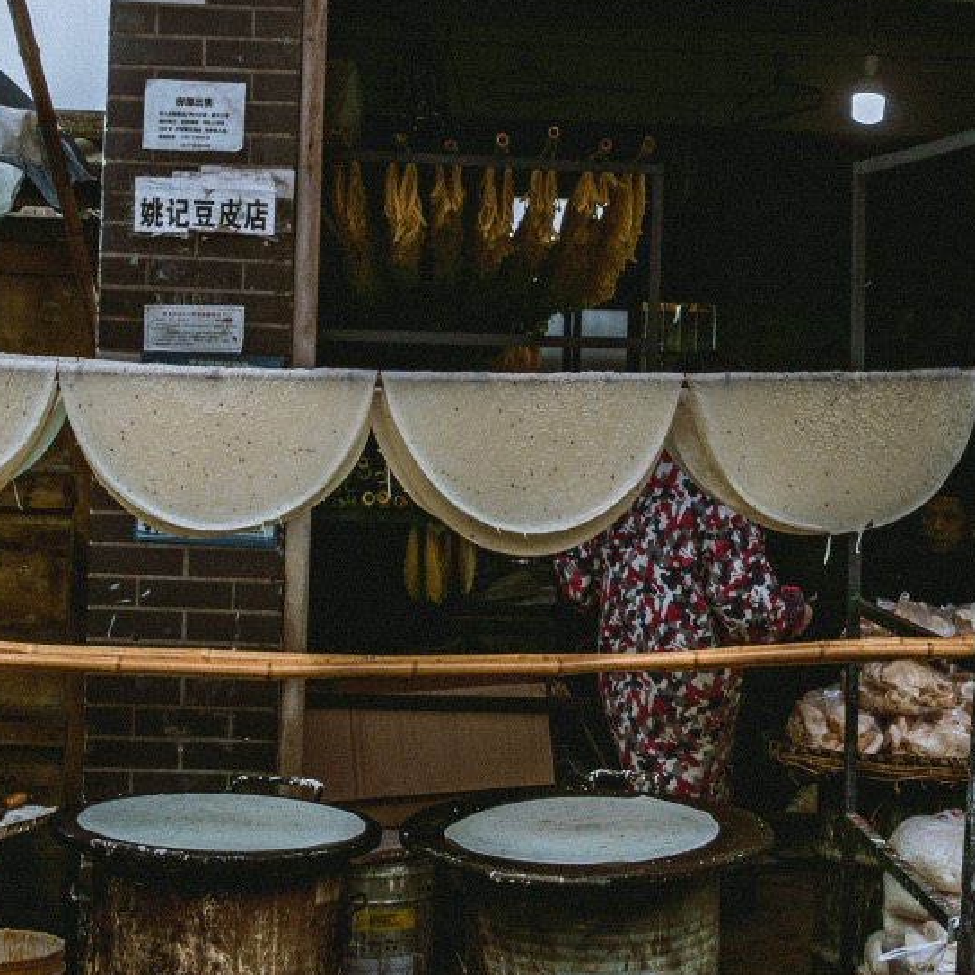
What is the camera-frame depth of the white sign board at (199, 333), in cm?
584.8
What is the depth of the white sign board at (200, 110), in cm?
585.5
